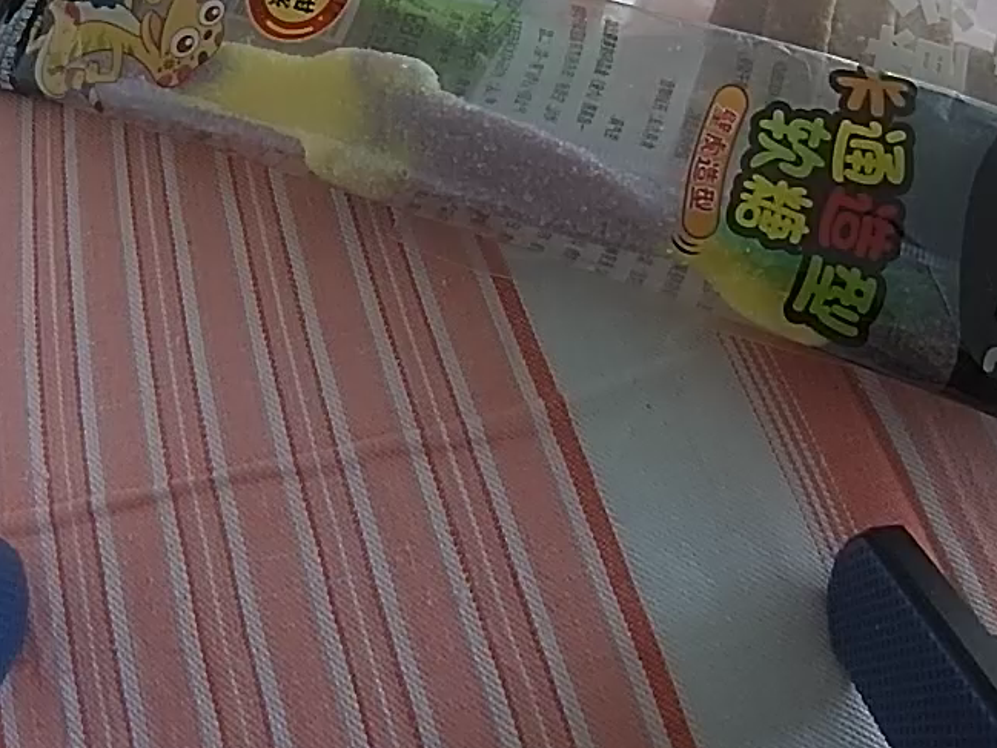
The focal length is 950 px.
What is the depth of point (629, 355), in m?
0.129
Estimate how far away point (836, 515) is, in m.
0.114
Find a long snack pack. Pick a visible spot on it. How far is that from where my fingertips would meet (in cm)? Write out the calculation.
Where the fingertips would meet: pixel (419, 513), depth ≈ 13.1 cm
Long snack pack: pixel (959, 246), depth ≈ 10.7 cm
Forward = object depth - fingertip depth = 10.7 - 13.1 = -2.4 cm
Right of the fingertips ≈ 6.9 cm
Down from the fingertips ≈ -3.7 cm
Distance = √(forward² + right² + down²) = √((-2.4)² + 6.9² + (-3.7)²) = 8.2 cm
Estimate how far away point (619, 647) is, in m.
0.105
